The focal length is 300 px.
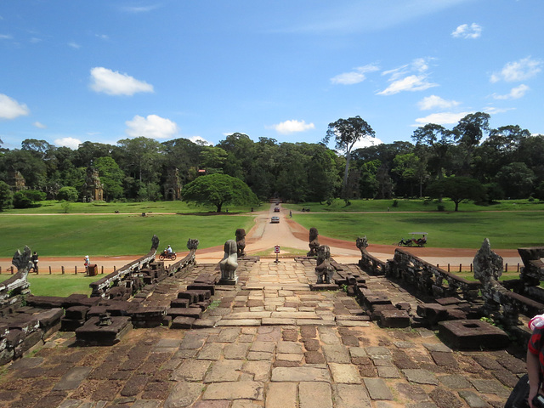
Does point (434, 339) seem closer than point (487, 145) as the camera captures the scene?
Yes

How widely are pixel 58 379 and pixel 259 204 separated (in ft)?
183

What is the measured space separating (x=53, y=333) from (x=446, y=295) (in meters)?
10.6

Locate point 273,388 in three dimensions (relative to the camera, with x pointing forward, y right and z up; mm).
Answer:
(4602, 20, -2835)

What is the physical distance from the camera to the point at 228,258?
11.2m

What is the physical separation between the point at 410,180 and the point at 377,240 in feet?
185

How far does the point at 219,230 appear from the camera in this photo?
33.6 meters

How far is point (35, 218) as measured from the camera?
4384cm

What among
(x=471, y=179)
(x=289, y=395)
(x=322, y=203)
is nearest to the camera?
(x=289, y=395)

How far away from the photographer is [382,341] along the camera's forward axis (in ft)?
20.4

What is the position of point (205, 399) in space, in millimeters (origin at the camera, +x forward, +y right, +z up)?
(4395, -977, -2857)

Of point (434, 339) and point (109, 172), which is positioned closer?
point (434, 339)

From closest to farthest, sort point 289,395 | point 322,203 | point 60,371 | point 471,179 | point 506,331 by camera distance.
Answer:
point 289,395 < point 60,371 < point 506,331 < point 471,179 < point 322,203

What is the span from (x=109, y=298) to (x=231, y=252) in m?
4.25

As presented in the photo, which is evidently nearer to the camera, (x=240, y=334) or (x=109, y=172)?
(x=240, y=334)

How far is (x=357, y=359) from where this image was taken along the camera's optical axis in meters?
5.48

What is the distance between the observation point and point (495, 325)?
6492 millimetres

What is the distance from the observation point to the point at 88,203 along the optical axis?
64.3 m

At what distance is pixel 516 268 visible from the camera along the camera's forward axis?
17.5m

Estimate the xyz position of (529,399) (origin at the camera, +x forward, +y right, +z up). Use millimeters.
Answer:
(2766, 2378, -1798)

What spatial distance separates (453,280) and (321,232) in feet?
78.6

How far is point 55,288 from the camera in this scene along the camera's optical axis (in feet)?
44.6

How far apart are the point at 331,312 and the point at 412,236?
23716mm
